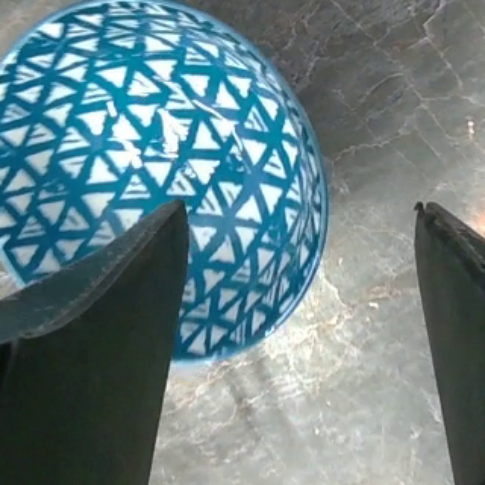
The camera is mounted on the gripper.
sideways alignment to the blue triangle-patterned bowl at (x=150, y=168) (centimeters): left: 5.3
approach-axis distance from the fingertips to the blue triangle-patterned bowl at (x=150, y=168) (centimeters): 4.7
